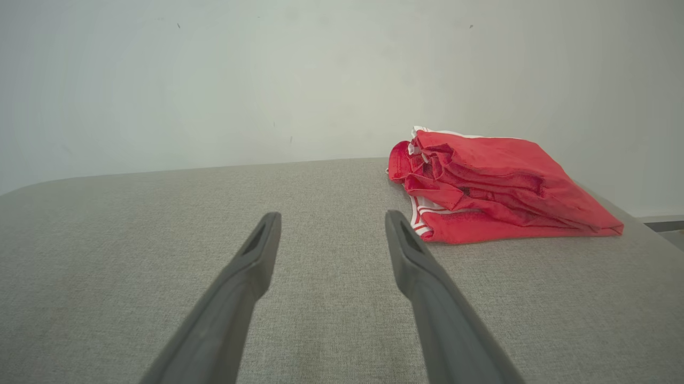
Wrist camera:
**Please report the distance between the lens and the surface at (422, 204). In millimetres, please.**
Its depth is about 292 millimetres.

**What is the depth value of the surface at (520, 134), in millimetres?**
I'd estimate 587 millimetres.

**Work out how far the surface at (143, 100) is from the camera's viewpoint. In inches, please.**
About 22.4 inches from the camera.

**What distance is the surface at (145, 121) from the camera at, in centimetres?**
About 59.2 centimetres from the camera.

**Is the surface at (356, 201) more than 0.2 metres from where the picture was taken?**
yep

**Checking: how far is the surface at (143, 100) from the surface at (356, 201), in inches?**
22.7 inches

